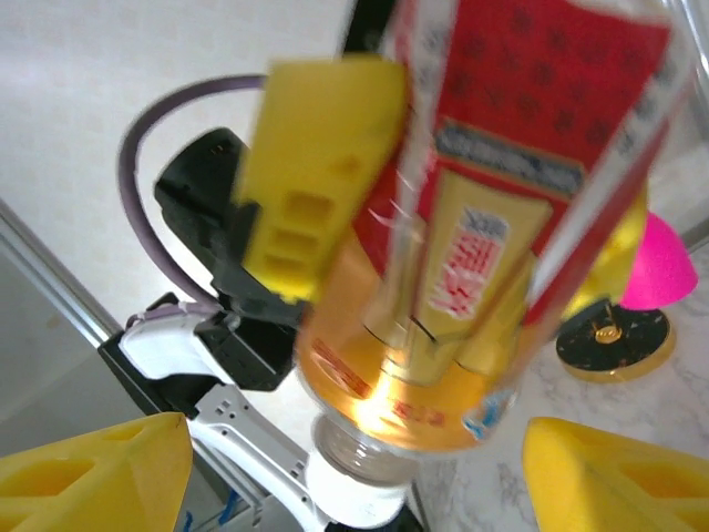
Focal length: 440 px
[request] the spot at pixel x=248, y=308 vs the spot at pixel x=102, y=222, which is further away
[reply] spot at pixel x=102, y=222
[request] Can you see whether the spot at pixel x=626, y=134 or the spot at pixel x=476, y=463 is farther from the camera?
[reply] spot at pixel x=476, y=463
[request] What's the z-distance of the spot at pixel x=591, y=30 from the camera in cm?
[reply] 7.0
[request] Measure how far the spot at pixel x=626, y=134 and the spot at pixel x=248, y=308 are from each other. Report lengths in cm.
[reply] 9.8
